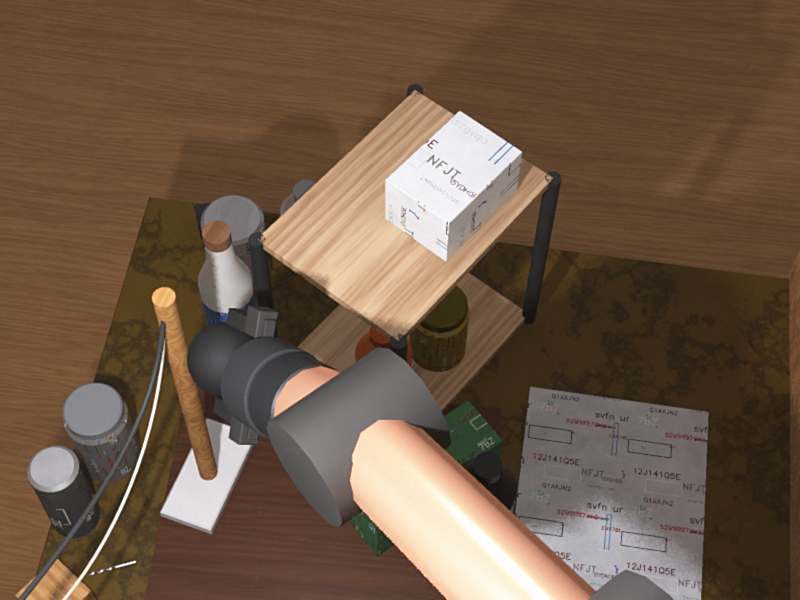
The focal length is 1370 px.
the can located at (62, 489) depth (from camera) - 1.41 meters
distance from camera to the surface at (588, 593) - 0.86 meters
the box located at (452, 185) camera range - 1.34 meters
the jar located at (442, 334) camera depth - 1.54 meters
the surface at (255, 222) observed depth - 1.61 meters
